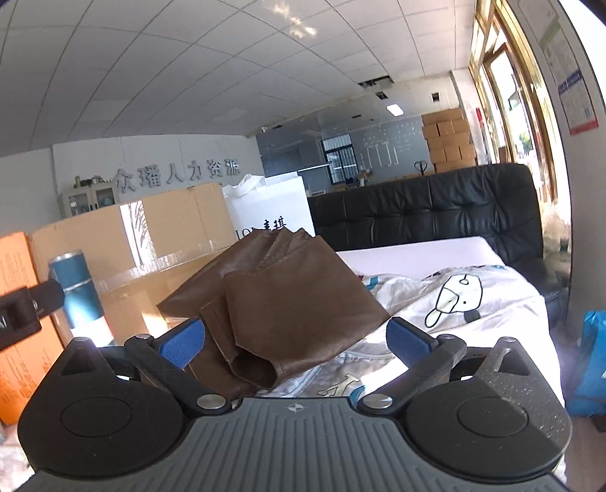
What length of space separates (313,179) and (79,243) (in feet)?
19.220

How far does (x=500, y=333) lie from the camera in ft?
0.770

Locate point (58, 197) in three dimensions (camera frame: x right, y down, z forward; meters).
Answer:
(-3.148, -0.730, 2.783)

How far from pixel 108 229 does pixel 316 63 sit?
3687 millimetres

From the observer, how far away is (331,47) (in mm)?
2694

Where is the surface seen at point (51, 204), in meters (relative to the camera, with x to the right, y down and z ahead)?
(-3.199, -0.629, 2.692)

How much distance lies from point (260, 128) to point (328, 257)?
5849 millimetres

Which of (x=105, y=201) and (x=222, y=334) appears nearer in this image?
(x=222, y=334)

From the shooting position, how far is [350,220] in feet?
5.785

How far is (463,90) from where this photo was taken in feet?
11.352

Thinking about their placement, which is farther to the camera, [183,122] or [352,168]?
[352,168]

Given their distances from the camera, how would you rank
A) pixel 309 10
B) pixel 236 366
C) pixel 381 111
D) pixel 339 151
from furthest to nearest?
pixel 339 151, pixel 381 111, pixel 309 10, pixel 236 366

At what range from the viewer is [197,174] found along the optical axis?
4801 millimetres

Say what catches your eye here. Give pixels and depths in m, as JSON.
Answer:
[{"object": "brown leather-look garment", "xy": [280, 299], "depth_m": 0.349}, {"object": "white bag", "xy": [273, 208], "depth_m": 0.693}, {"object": "cartoon-print sheet", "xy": [462, 299], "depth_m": 0.303}, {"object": "black sofa", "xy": [436, 208], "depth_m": 1.413}]

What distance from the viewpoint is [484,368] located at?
6.2cm

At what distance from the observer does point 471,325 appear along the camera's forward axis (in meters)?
0.259

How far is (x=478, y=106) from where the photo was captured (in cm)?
340.7

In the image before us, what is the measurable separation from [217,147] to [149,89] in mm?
2626
